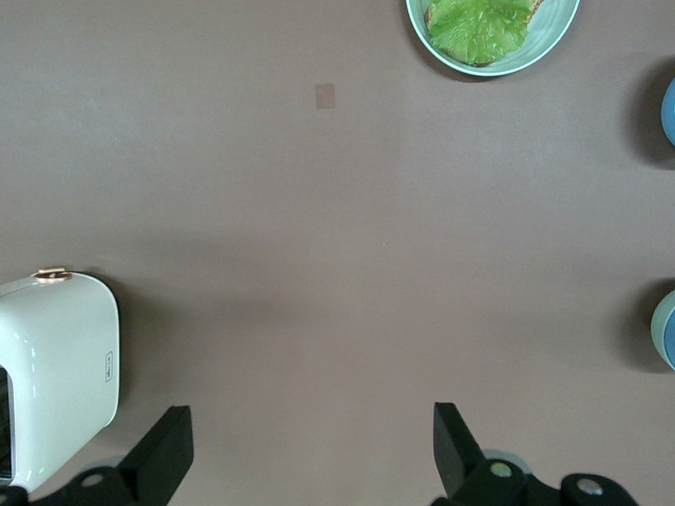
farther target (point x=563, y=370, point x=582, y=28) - point x=563, y=370
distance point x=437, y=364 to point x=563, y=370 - 0.176 meters
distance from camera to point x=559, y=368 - 0.564 meters
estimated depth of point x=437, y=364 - 0.569 meters
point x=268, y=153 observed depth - 0.520 meters
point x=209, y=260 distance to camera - 0.549 meters
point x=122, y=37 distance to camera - 0.500 meters
